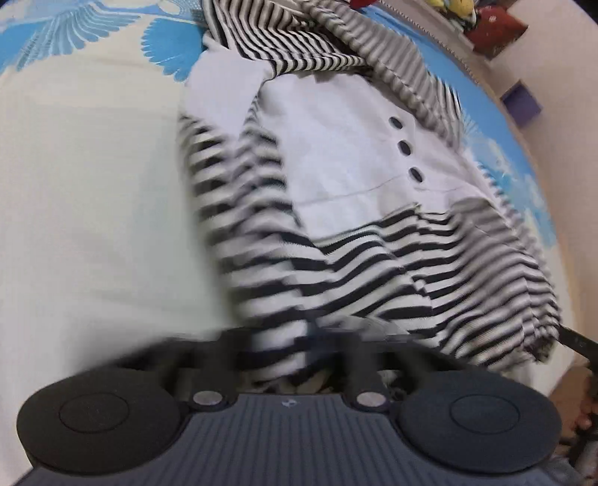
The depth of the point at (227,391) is 2.5 inches.
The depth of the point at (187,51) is 9.1 inches.
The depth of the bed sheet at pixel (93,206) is 5.8 inches.
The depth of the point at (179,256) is 6.4 inches.
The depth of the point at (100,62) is 7.1 inches.
